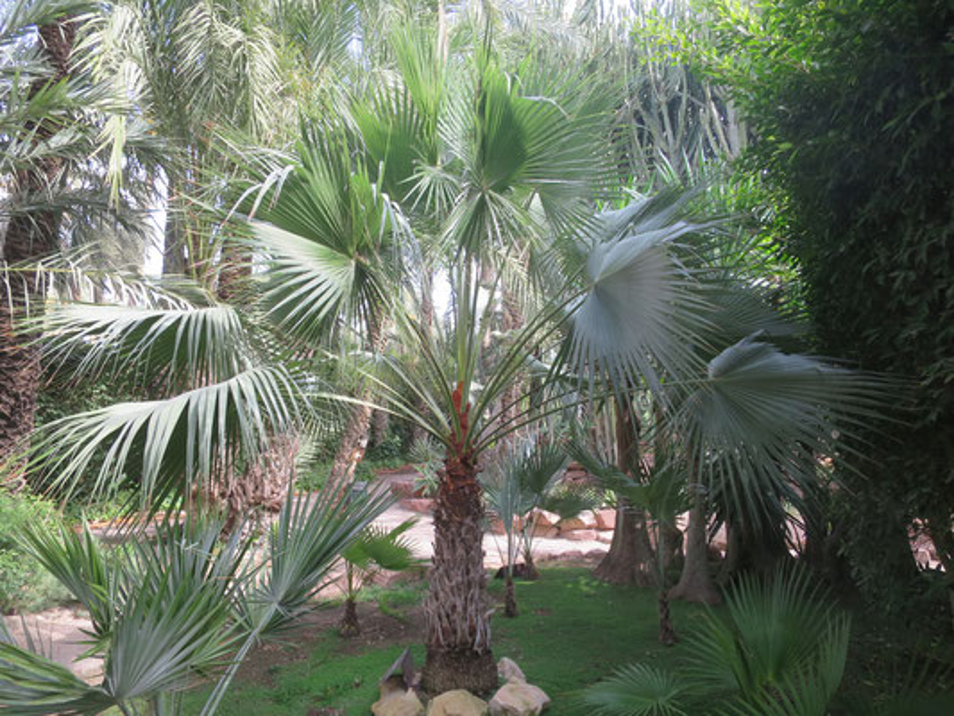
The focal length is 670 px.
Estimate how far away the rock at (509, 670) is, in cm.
464.8
